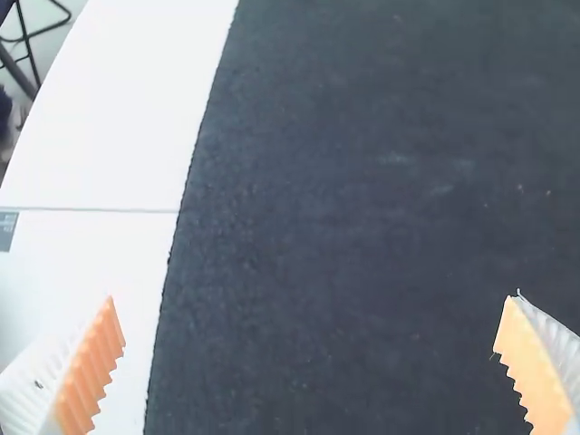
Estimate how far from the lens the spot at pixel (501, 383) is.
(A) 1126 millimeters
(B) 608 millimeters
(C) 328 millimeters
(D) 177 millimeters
(C) 328 millimeters
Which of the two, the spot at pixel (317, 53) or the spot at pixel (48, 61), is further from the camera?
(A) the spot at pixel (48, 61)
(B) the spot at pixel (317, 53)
(A) the spot at pixel (48, 61)
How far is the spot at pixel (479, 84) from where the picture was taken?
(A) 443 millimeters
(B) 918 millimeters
(A) 443 millimeters
